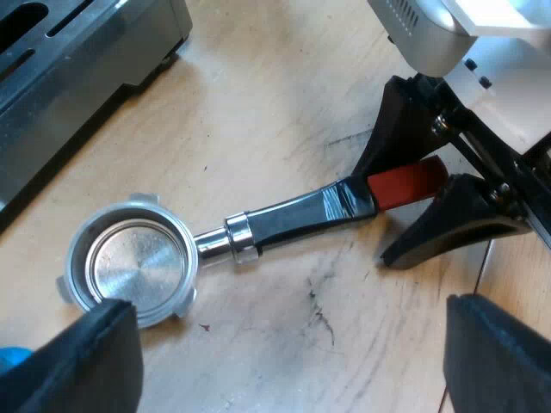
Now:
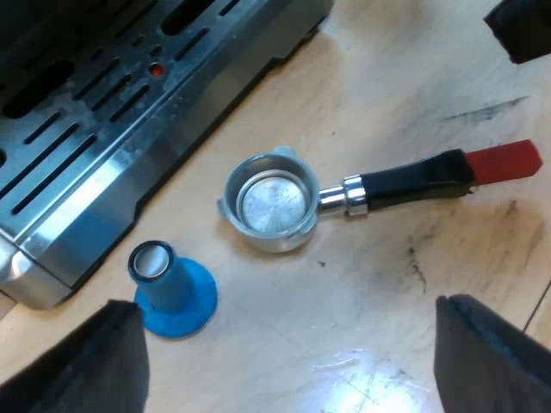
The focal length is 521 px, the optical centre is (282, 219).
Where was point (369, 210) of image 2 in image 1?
[260, 254]
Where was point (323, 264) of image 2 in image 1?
[207, 328]
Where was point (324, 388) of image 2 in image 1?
out of view
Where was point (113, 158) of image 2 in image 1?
out of view
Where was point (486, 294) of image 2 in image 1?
[402, 334]
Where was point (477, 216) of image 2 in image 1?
[379, 246]
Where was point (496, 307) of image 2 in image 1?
[416, 350]
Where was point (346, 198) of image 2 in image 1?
[230, 242]
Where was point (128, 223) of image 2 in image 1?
out of view
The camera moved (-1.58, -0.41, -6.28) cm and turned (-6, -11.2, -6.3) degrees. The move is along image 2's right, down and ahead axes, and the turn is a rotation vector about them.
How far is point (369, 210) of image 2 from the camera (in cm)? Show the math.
Match in image 1: (260, 254)
Lens distortion: small
Without the rotation = (260, 254) rotated by (6, 11.2, 6.3) degrees = (362, 202)
Shift in y = 202 - 210 = -8 px, too small to triangulate
Depth by eye ≈ 34.4 cm
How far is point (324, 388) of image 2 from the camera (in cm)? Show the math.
Match in image 1: out of view, so can't triangulate
Depth by eye ≈ 30.6 cm
